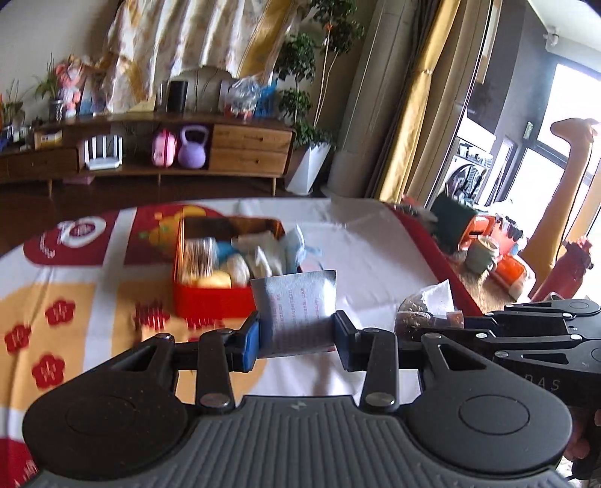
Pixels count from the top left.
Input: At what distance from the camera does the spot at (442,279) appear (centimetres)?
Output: Around 56.2cm
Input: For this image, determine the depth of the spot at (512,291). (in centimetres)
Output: Around 60.4cm
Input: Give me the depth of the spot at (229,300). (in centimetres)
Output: Around 35.3cm
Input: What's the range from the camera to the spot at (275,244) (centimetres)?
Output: Around 44.8cm
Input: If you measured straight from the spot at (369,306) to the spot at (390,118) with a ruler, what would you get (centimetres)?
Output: Around 165.4cm
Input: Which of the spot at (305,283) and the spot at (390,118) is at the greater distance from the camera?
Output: The spot at (390,118)
